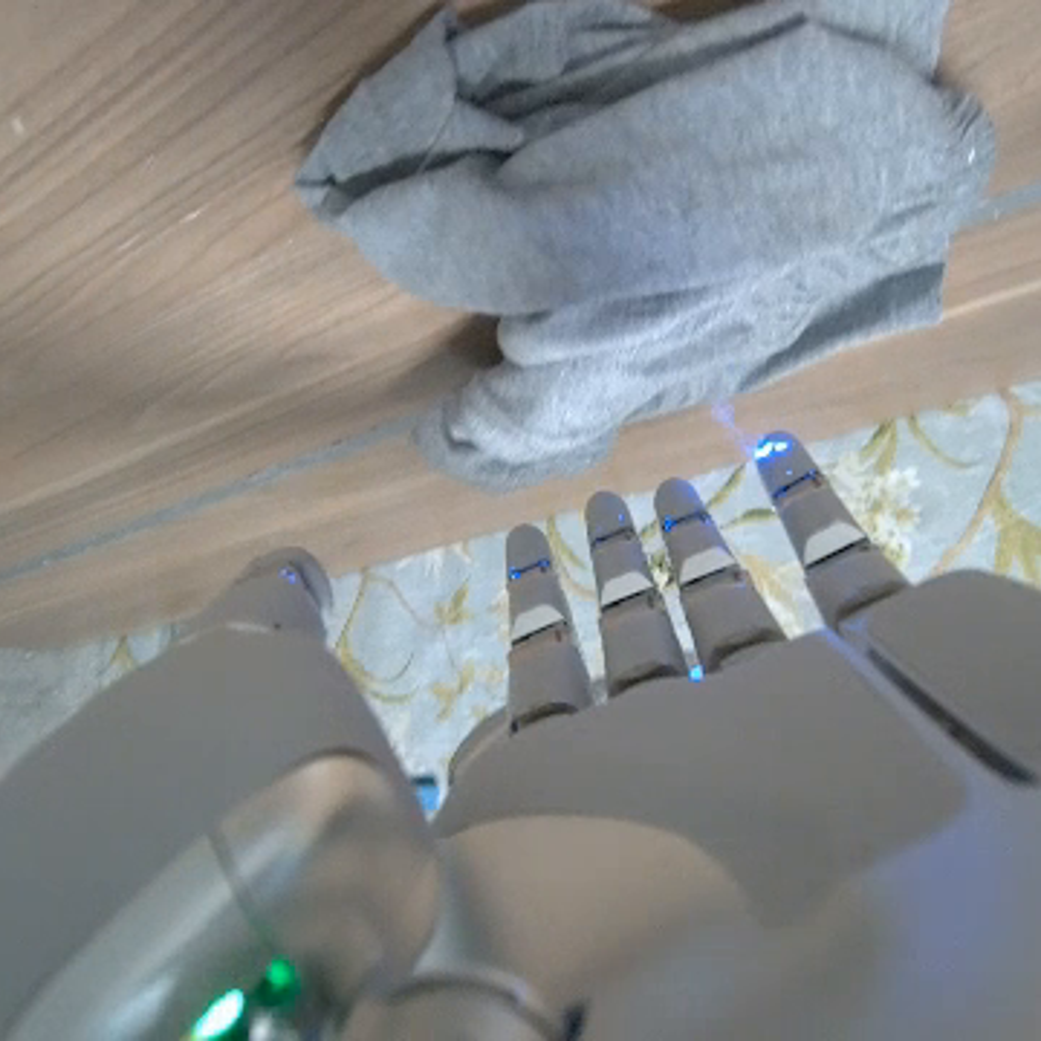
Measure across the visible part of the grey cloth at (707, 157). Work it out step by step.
Physical size ≈ 20.9 cm
Edge pixels: (403, 286), (933, 62)
Size in the image = sqrt((933 - 403)^2 + (286 - 62)^2) = 575 px
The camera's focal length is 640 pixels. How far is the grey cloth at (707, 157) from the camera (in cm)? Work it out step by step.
Distance = focal length * physical size / size in the image = 640 * 20.9 / 575 = 23.3 cm
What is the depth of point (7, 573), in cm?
59.9
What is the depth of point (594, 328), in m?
0.338
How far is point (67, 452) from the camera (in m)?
0.409
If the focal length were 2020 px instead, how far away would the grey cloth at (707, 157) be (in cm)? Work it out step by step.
Distance = focal length * physical size / size in the image = 2020 * 20.9 / 575 = 73.4 cm
